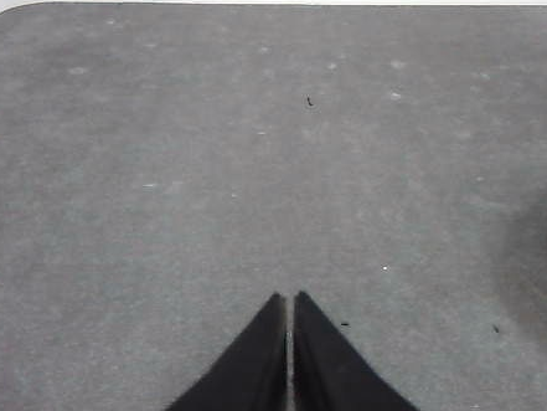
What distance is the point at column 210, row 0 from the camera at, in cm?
68.2 centimeters.

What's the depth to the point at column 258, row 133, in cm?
42.6 centimeters.

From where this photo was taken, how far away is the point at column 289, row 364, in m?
0.247 meters.

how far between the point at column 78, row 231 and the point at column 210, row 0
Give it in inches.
17.4 inches.

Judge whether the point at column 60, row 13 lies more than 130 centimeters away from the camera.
No.

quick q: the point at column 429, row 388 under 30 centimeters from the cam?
Yes.

